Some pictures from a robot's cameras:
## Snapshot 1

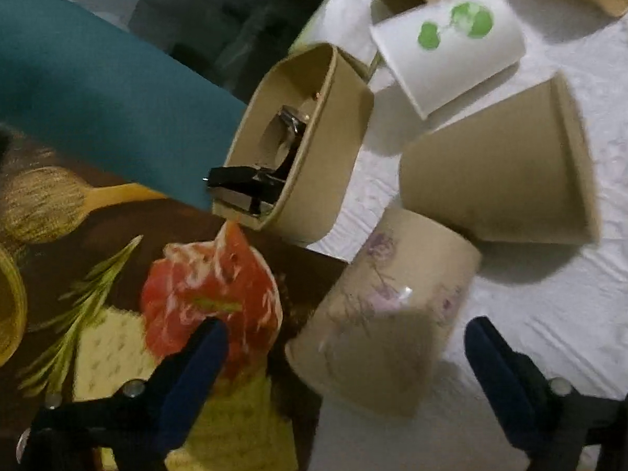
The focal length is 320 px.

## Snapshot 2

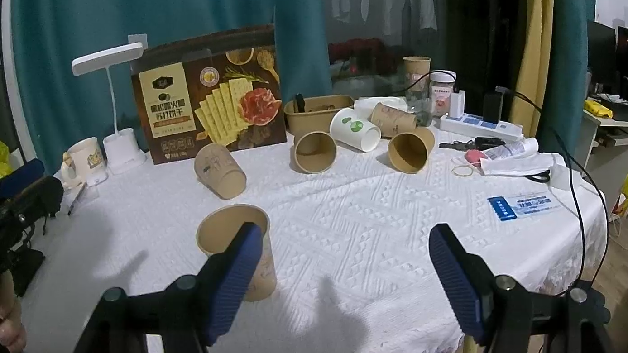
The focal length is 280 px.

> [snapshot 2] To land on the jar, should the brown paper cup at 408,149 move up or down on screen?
up
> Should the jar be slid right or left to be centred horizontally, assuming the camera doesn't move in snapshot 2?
left
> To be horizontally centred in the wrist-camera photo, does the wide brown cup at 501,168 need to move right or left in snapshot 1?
left
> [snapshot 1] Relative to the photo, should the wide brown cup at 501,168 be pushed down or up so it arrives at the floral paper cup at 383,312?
down
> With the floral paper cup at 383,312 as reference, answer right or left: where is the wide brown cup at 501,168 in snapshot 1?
right
